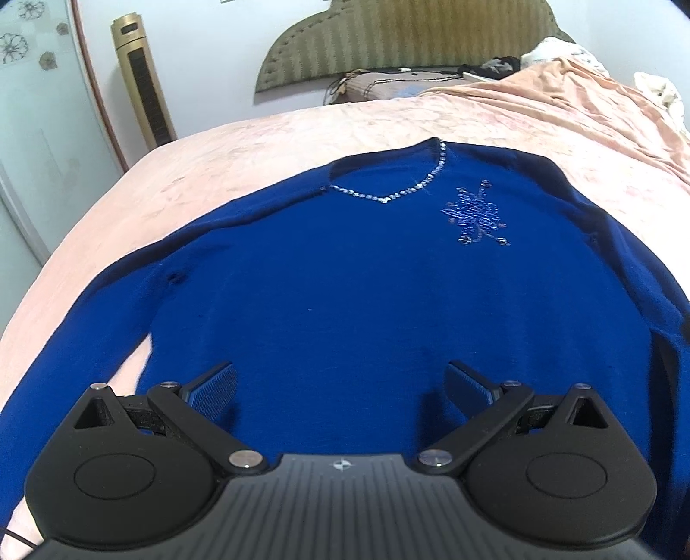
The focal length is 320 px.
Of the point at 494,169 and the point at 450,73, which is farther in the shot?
the point at 450,73

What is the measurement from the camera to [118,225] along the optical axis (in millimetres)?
394

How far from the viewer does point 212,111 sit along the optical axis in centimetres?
124.1

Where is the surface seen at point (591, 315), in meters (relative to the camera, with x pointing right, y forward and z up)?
(0.184, 0.187, -0.021)

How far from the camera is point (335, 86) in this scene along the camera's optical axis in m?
1.26

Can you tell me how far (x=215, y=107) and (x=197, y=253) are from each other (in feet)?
4.29

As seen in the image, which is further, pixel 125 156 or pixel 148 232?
pixel 125 156

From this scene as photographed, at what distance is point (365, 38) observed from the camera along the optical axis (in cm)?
114.6

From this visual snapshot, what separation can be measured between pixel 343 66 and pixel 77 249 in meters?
1.35

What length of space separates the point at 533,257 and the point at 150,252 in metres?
0.36

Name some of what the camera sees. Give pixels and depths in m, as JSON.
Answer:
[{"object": "blue sweater", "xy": [345, 293], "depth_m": 0.235}, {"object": "beaded flower motif", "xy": [476, 217], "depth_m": 0.286}, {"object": "pink bedspread", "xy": [242, 146], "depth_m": 0.535}, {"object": "olive headboard", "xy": [388, 38], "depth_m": 1.164}, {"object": "gold tower fan", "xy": [142, 82], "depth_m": 0.860}, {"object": "pillow", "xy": [380, 84], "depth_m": 0.992}]

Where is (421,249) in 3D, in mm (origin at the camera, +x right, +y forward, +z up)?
(64, 260, 32)

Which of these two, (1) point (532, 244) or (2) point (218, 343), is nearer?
(2) point (218, 343)

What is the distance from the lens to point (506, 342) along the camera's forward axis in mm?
186

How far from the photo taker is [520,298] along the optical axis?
0.21m

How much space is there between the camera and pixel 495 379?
169 mm

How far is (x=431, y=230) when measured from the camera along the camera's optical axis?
276 millimetres

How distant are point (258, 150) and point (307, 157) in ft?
0.38
